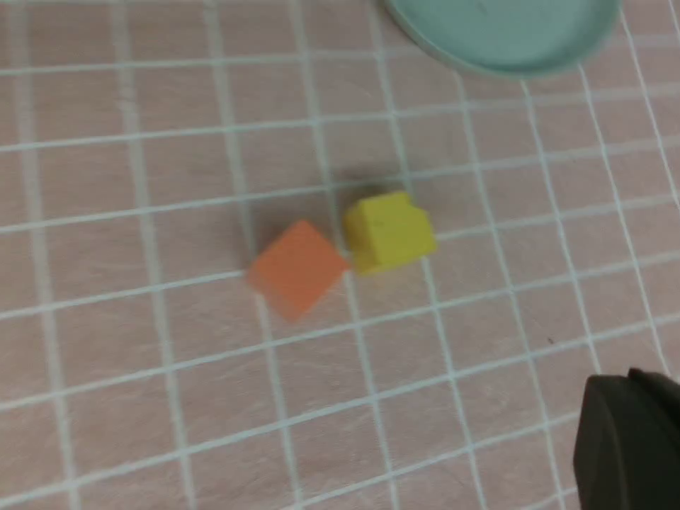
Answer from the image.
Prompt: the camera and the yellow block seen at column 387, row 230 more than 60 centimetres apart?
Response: no

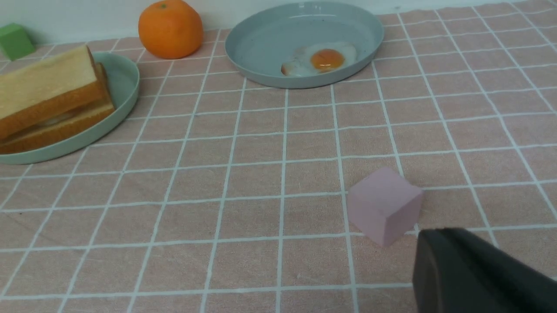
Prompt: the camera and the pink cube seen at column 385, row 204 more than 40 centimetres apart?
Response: no

